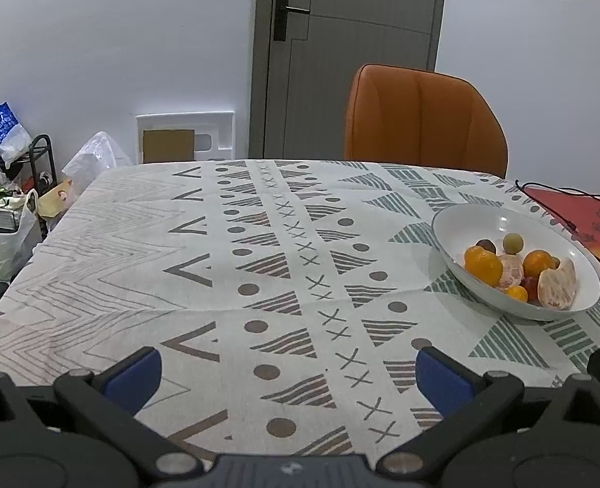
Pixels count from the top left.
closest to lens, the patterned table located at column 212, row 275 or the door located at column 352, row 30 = patterned table
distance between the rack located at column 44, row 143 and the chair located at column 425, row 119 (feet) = 6
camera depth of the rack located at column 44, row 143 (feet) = 5
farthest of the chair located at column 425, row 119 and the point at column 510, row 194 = chair located at column 425, row 119
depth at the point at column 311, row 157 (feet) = 6
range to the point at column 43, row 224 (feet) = 5
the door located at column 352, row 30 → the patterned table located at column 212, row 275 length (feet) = 5
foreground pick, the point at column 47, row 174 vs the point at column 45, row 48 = point at column 45, row 48
